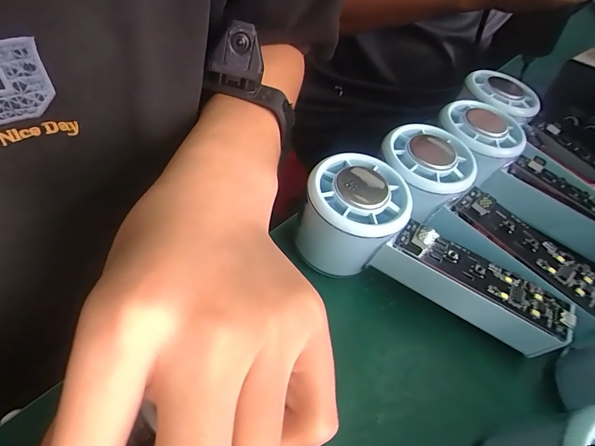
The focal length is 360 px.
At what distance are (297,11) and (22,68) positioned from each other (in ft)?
0.633

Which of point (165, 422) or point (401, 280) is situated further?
point (401, 280)

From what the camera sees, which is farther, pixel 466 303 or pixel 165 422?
pixel 466 303

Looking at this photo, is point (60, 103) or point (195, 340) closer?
point (195, 340)

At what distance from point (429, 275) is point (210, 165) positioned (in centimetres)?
13.5

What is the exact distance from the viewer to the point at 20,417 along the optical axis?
162mm

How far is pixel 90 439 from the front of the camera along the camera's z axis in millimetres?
90

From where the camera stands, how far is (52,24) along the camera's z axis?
0.481 ft

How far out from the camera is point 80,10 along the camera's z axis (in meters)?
0.151

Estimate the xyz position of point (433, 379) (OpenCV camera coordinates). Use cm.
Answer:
(7.4, 8.6, 20.7)

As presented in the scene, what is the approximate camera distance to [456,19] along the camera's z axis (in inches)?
22.88

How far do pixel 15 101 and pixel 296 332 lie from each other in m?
0.168

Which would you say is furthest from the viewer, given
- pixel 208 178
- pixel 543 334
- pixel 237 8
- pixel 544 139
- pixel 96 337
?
pixel 544 139

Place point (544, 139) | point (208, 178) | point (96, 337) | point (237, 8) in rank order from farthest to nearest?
point (544, 139), point (237, 8), point (208, 178), point (96, 337)

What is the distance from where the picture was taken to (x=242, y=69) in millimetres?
211

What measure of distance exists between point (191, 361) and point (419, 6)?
1.627 ft

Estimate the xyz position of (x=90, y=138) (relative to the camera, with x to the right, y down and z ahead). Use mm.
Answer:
(-115, -47, 189)

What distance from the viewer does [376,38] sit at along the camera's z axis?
0.524 metres

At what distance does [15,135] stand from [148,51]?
0.266 ft

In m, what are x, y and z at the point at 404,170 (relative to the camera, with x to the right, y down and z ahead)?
(0.062, -0.031, 0.221)

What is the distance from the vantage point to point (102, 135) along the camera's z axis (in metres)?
0.192

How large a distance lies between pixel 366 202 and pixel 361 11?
44.2 cm

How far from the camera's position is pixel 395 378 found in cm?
20.8
